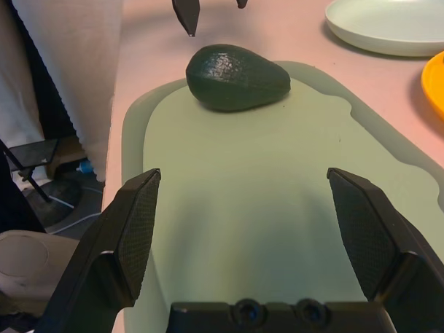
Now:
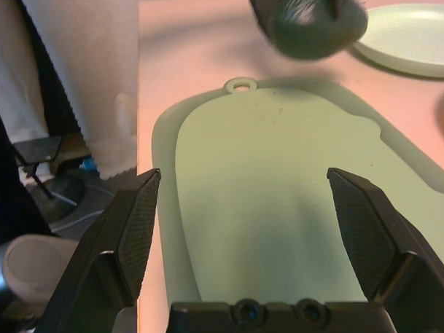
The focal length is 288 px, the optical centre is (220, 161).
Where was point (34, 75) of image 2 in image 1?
[28, 79]
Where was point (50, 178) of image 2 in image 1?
[47, 182]
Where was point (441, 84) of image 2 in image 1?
[411, 62]
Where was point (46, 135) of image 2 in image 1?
[42, 139]
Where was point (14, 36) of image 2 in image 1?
[6, 41]
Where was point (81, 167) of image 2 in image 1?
[78, 169]
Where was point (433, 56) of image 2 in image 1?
[408, 37]
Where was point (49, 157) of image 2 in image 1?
[45, 160]
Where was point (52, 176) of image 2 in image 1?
[49, 180]
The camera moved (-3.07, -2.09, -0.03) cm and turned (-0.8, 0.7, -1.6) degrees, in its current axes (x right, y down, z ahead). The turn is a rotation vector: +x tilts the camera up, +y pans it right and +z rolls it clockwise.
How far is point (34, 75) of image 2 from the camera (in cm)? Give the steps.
In image 1: (28, 79)
Lens distortion: small
Corrected for the turn = (28, 79) rotated by (0.8, -0.7, 1.6) degrees = (25, 68)
Shift in x = 25 - 34 = -9 px, too small to triangulate
Estimated depth ~ 92.3 cm
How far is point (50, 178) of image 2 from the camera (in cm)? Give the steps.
In image 1: (47, 182)
Lens distortion: small
Corrected for the turn = (47, 182) rotated by (0.8, -0.7, 1.6) degrees = (42, 173)
Shift in x = 42 - 50 = -8 px, too small to triangulate
Estimated depth ~ 113.6 cm
